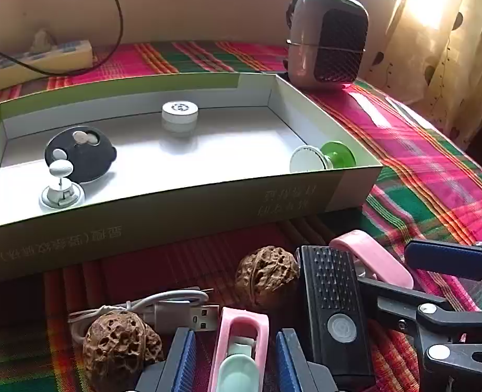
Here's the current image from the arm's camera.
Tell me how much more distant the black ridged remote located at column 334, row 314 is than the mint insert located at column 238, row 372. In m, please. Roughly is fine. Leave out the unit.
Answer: 0.02
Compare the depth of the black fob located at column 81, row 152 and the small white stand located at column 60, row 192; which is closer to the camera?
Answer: small white stand
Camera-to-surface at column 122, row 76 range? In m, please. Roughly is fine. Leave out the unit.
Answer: 0.34
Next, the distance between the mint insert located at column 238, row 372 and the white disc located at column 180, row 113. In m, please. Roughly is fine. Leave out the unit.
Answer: 0.18
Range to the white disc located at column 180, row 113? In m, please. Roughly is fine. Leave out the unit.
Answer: 0.23
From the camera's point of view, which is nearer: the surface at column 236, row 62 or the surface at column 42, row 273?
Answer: surface at column 42, row 273
